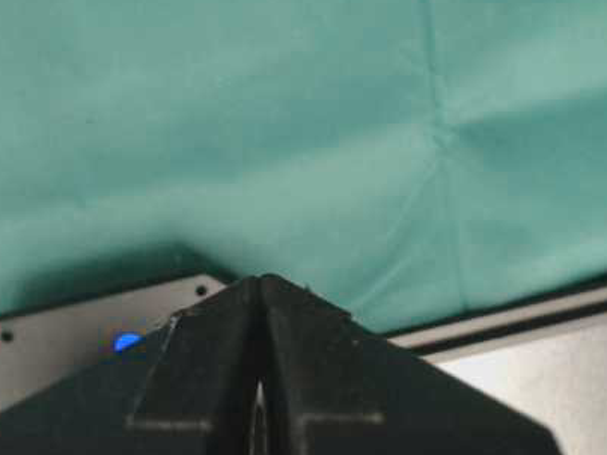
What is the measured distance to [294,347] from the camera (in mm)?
86

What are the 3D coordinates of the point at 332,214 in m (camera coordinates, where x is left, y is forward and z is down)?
(-0.011, 0.396, -0.005)

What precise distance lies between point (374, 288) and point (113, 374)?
330 mm

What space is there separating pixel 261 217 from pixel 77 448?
32.5 cm

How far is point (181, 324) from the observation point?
0.096m

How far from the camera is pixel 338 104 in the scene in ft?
1.261

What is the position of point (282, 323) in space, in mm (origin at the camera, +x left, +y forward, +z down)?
(2, 95, 9)

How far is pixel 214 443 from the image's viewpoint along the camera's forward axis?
71 millimetres

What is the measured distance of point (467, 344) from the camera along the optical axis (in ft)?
1.374

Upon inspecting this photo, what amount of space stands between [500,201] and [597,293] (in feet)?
0.202

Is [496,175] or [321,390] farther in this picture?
[496,175]

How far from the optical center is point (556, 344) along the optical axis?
1.404 feet

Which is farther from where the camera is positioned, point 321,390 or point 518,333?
point 518,333

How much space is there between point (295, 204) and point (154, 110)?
0.221ft

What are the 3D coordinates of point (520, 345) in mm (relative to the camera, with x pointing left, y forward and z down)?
(-93, 424, 51)

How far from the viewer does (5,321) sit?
0.358m

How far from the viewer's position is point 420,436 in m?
0.068

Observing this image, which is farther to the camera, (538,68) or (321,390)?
(538,68)

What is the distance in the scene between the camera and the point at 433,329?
1.359 ft

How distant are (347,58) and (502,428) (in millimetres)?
320

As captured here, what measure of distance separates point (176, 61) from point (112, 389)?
11.89 inches
